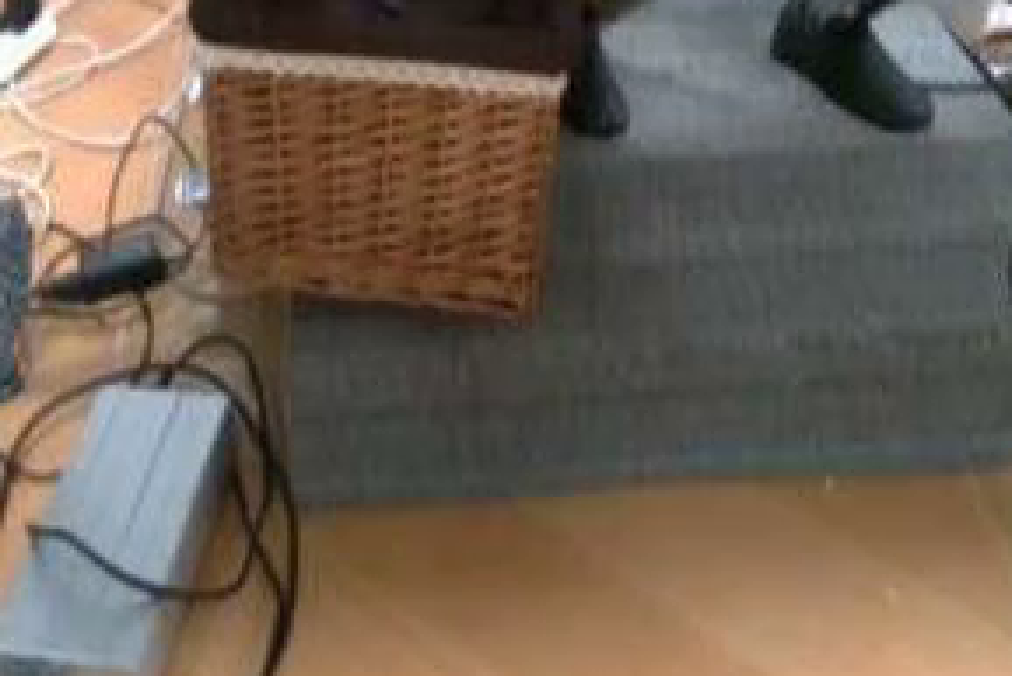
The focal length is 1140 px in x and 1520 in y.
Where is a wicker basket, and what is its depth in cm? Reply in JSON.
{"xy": [372, 180], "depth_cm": 98.5}
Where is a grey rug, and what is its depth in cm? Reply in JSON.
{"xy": [775, 271], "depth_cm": 106.8}
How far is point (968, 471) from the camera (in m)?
1.032
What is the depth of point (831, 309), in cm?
102.0
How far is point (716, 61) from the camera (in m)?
1.347
